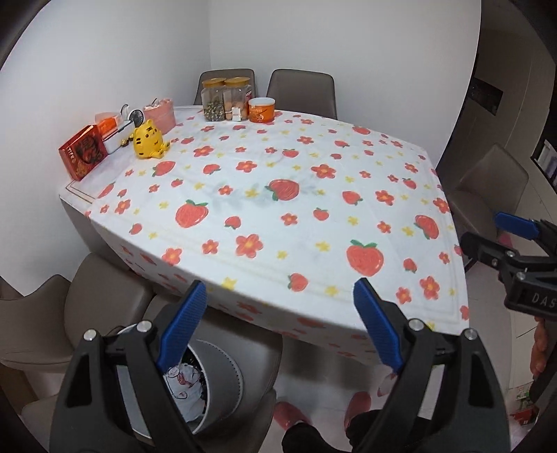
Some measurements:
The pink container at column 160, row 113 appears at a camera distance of 0.680m.
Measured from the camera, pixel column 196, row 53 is 1.025m away.
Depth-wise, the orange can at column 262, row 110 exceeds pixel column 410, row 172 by 0.121m.
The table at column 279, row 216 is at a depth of 0.464m.
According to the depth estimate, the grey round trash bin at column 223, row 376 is 0.341m from the camera.
